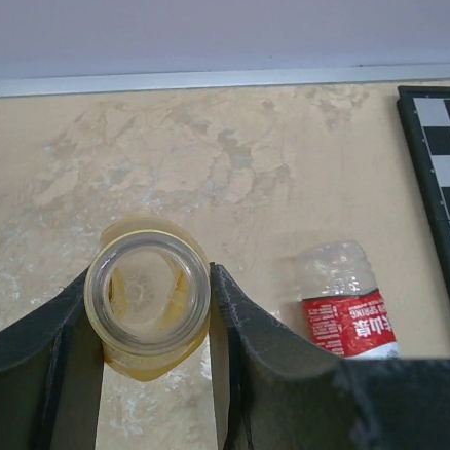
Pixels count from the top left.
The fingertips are 8.6 in off the work surface.
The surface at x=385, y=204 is 0.0 in above the work surface.
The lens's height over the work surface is 14.4 in.
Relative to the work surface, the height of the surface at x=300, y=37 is 1.4 in.
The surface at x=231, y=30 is 2.0 in above the work surface.
